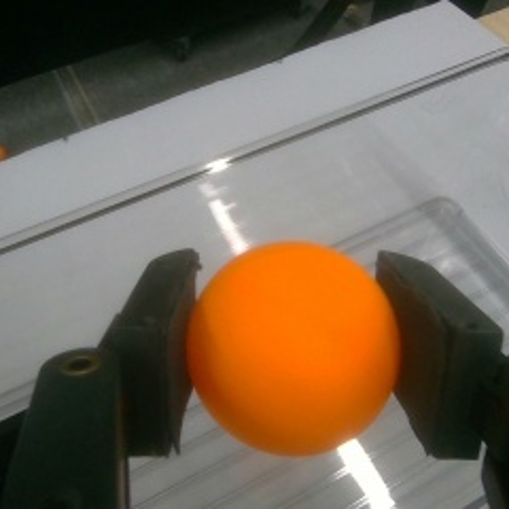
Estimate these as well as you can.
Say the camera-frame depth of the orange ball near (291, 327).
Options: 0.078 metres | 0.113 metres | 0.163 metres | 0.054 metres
0.078 metres

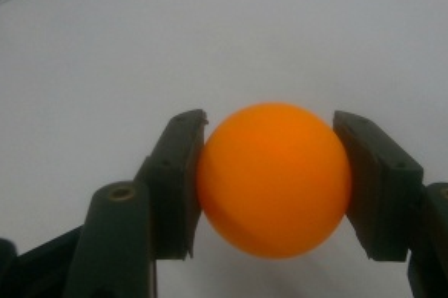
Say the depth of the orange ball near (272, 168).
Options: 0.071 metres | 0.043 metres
0.071 metres

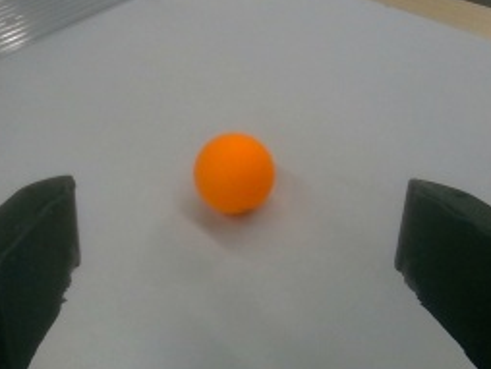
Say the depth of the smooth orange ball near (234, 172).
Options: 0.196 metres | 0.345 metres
0.196 metres

